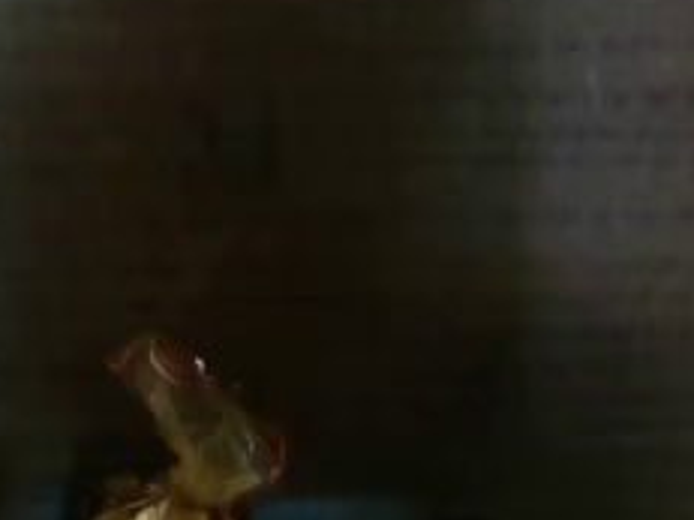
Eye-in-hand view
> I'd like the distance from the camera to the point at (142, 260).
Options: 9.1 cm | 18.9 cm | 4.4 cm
9.1 cm
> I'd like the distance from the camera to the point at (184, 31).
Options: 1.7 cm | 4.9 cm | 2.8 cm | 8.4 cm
8.4 cm
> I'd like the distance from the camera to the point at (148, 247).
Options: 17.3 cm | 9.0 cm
9.0 cm
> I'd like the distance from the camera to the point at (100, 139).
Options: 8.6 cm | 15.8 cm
8.6 cm
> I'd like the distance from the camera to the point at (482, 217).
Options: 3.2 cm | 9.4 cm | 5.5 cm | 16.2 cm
9.4 cm
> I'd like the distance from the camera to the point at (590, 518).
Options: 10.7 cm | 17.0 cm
10.7 cm
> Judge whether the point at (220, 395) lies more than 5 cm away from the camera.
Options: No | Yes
Yes
